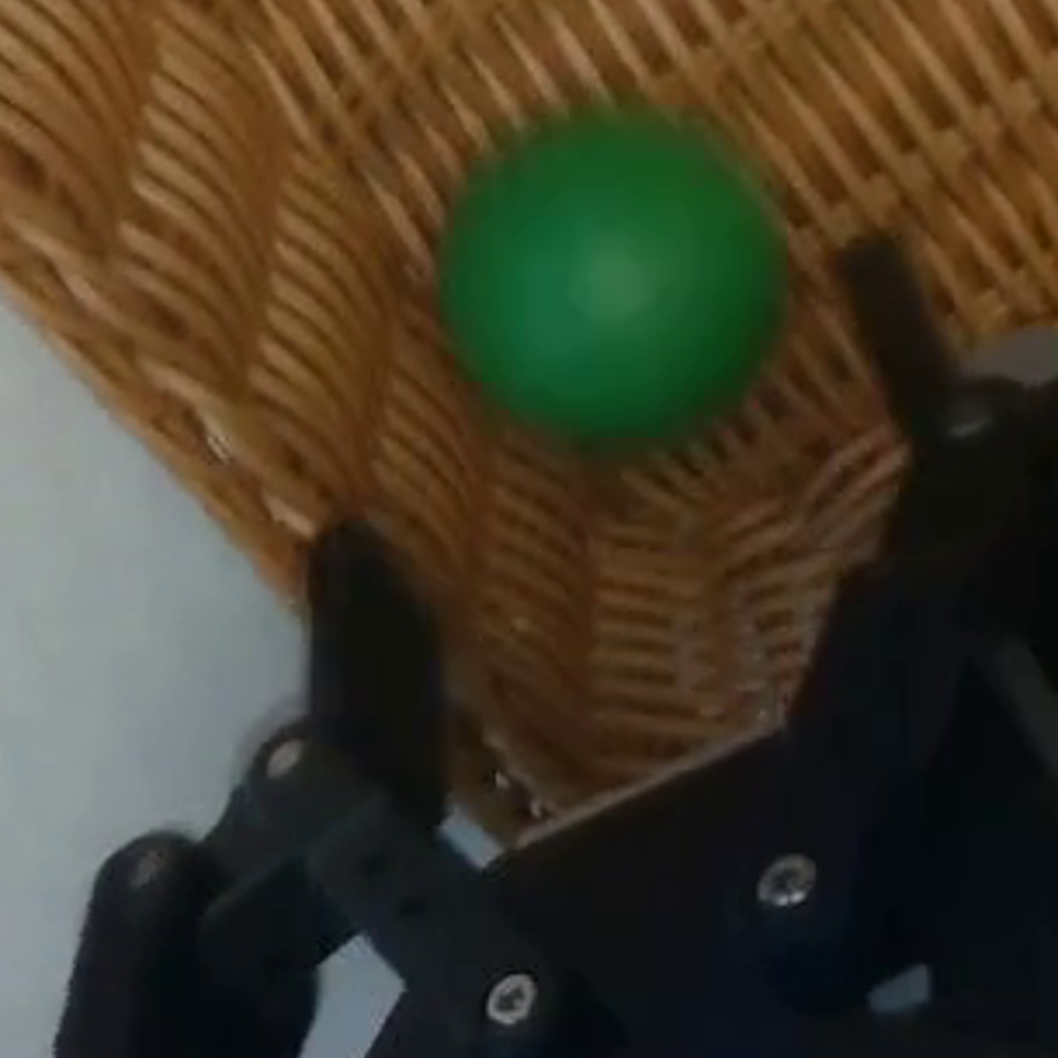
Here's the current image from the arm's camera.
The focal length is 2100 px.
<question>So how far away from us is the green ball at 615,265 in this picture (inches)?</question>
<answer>It's roughly 11 in from the lens.</answer>
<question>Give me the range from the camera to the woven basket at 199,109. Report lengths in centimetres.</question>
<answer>The depth is 26 cm.</answer>
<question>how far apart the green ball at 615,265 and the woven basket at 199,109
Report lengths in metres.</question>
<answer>My estimate is 0.06 m.</answer>
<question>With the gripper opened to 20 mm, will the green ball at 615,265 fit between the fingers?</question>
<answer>No</answer>
